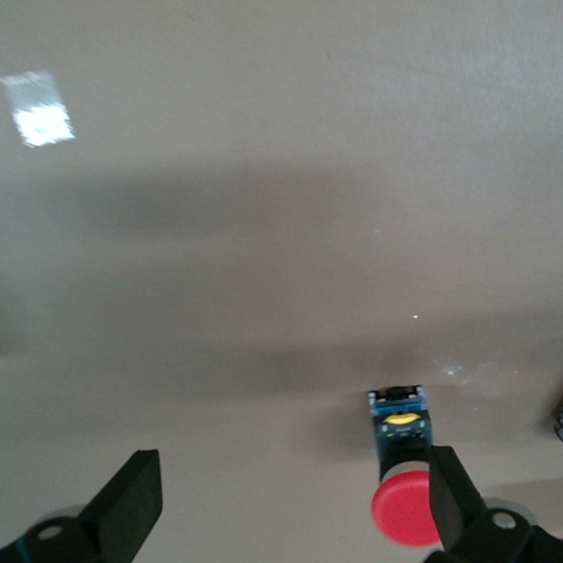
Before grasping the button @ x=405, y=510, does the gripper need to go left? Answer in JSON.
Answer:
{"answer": false}
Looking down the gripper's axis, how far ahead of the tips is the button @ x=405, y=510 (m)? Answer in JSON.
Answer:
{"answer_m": 0.024}
